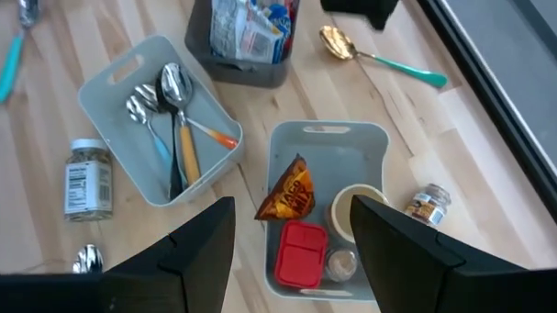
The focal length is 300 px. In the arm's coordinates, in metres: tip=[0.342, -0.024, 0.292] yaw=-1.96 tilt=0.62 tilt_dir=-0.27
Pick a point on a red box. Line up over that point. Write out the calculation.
Red box: at (301, 255)
Going straight down, the gripper lands at: (298, 231)
Error right in the picture ≈ 0.003 m
Error up in the picture ≈ -0.025 m
Picture right, in the arm's axes = (cos(yaw), sin(yaw)) = (cos(-1.96), sin(-1.96)) = (-0.379, -0.925)
Picture up, in the arm's axes = (-sin(yaw), cos(yaw)) = (0.925, -0.379)
Move = error right × picture right + error up × picture up = 0.003 × (-0.379, -0.925) + (-0.025) × (0.925, -0.379) = (-0.024, 0.007) m
Target = tip + move = (0.342, -0.024) + (-0.024, 0.007) = (0.318, -0.017) m
Length of the move = √((-0.024)² + 0.007²) = 0.025 m
Lined up already (within 0.02 m)? 0.025 ≥ 0.02, so no
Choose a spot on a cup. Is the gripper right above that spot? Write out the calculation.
Cup: at (341, 211)
Going straight down, the gripper lands at: (298, 231)
Error right in the picture ≈ 0.043 m
Error up in the picture ≈ 0.018 m
Picture right, in the arm's axes = (cos(yaw), sin(yaw)) = (cos(-1.96), sin(-1.96)) = (-0.379, -0.925)
Picture up, in the arm's axes = (-sin(yaw), cos(yaw)) = (0.925, -0.379)
Move = error right × picture right + error up × picture up = 0.043 × (-0.379, -0.925) + 0.018 × (0.925, -0.379) = (0.000, -0.047) m
Target = tip + move = (0.342, -0.024) + (0.000, -0.047) = (0.342, -0.071) m
Length of the move = √(0.000² + (-0.047)²) = 0.047 m
Lined up (within 0.02 m)? 0.047 ≥ 0.02, so no
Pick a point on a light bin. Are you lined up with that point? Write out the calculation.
Light bin: at (369, 144)
Going straight down, the gripper lands at: (298, 231)
Error right in the picture ≈ 0.093 m
Error up in the picture ≈ 0.110 m
Picture right, in the arm's axes = (cos(yaw), sin(yaw)) = (cos(-1.96), sin(-1.96)) = (-0.379, -0.925)
Picture up, in the arm's axes = (-sin(yaw), cos(yaw)) = (0.925, -0.379)
Move = error right × picture right + error up × picture up = 0.093 × (-0.379, -0.925) + 0.110 × (0.925, -0.379) = (0.067, -0.128) m
Target = tip + move = (0.342, -0.024) + (0.067, -0.128) = (0.409, -0.152) m
Length of the move = √(0.067² + (-0.128)²) = 0.144 m
Lined up (within 0.02 m)? 0.144 ≥ 0.02, so no
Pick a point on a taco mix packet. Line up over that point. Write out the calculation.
Taco mix packet: at (286, 193)
Going straight down, the gripper lands at: (298, 231)
Error right in the picture ≈ -0.012 m
Error up in the picture ≈ 0.042 m
Picture right, in the arm's axes = (cos(yaw), sin(yaw)) = (cos(-1.96), sin(-1.96)) = (-0.379, -0.925)
Picture up, in the arm's axes = (-sin(yaw), cos(yaw)) = (0.925, -0.379)
Move = error right × picture right + error up × picture up = -0.012 × (-0.379, -0.925) + 0.042 × (0.925, -0.379) = (0.043, -0.005) m
Target = tip + move = (0.342, -0.024) + (0.043, -0.005) = (0.385, -0.029) m
Length of the move = √(0.043² + (-0.005)²) = 0.043 m
Lined up already (within 0.02 m)? 0.043 ≥ 0.02, so no
